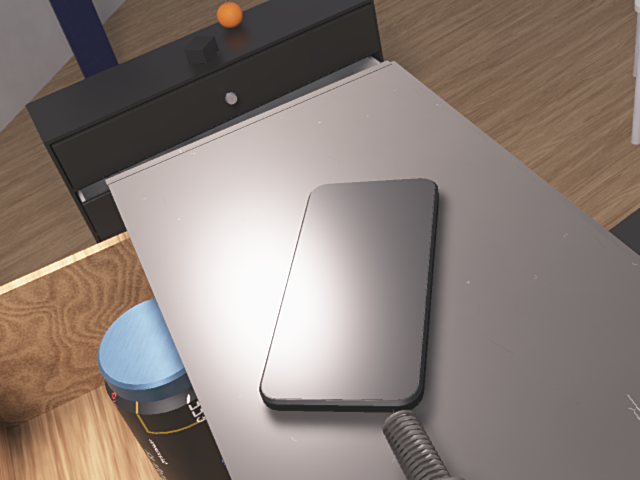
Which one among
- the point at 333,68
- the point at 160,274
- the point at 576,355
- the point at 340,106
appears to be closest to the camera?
the point at 576,355

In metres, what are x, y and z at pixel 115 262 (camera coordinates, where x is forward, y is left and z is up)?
(0.543, 0.142, -0.016)

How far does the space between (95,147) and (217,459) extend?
1435 mm

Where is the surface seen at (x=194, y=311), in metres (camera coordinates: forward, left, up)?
(0.416, 0.067, -0.038)

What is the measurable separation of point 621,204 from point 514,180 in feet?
6.321

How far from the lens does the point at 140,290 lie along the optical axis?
1.856ft

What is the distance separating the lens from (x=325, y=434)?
342 millimetres

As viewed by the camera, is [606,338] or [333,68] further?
[333,68]

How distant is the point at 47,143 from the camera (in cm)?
172.9

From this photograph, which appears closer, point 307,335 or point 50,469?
point 307,335

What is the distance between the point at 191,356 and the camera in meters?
0.393

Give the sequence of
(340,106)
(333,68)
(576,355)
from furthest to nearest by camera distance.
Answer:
(333,68) → (340,106) → (576,355)

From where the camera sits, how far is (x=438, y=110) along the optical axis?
0.508 metres

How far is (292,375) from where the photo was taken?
36.0cm

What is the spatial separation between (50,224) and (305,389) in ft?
8.346

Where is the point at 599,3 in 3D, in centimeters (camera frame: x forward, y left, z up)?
(306.2, -109.7, 92.8)

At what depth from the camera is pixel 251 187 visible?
0.488 metres

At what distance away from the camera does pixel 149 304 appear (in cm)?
45.3

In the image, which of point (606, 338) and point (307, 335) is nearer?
point (606, 338)

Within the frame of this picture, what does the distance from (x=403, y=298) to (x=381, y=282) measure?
0.016 meters

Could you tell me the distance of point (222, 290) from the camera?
42.4 centimetres

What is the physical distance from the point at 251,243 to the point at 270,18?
5.268 feet

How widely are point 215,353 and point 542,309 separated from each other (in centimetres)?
16.1
